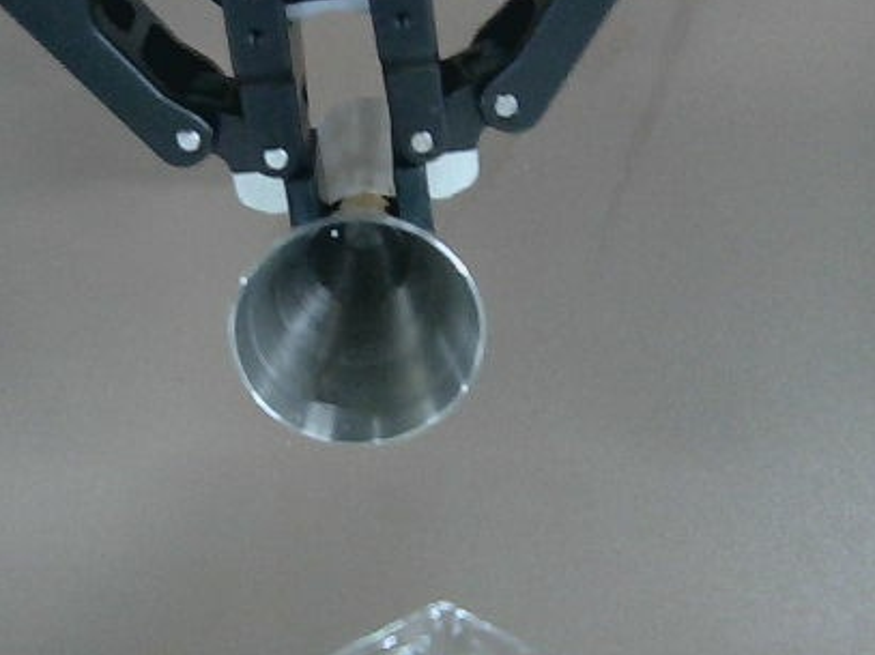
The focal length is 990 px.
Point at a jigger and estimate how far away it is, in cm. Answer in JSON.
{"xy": [355, 336], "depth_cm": 22.2}
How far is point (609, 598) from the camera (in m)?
0.37
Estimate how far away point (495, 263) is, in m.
0.37
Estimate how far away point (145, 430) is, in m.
0.38
